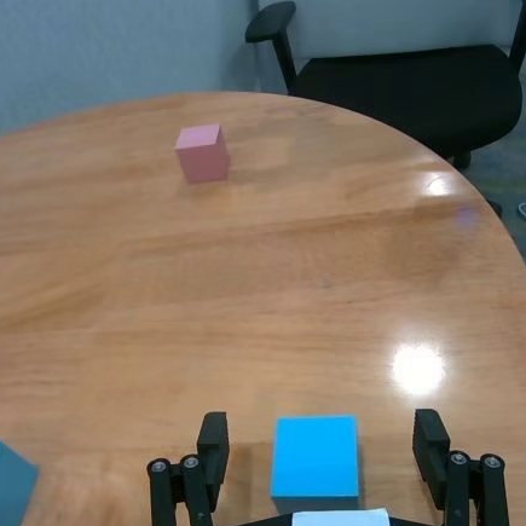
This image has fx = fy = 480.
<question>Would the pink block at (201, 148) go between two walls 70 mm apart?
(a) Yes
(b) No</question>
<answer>a</answer>
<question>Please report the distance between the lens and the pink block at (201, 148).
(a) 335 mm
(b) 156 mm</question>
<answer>a</answer>
